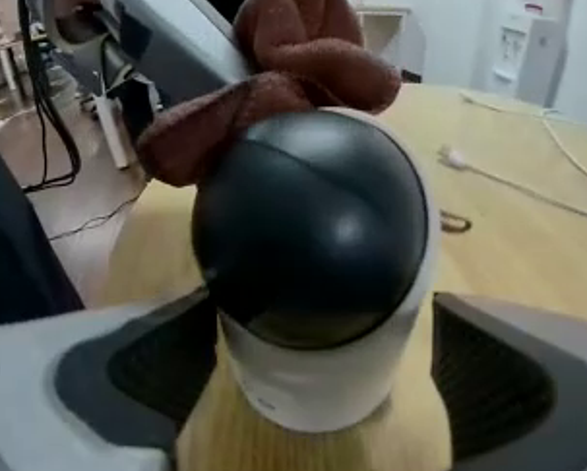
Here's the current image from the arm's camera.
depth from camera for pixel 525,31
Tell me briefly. Somewhere near 103.4 cm.
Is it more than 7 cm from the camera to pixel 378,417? yes
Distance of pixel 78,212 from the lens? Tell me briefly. Estimated at 145.5 cm.
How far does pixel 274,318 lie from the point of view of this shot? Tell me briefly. About 9.0 cm from the camera.
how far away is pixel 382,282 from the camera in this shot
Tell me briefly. Its depth is about 7.1 cm.
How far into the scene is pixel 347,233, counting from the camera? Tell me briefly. 6.6 cm or so.
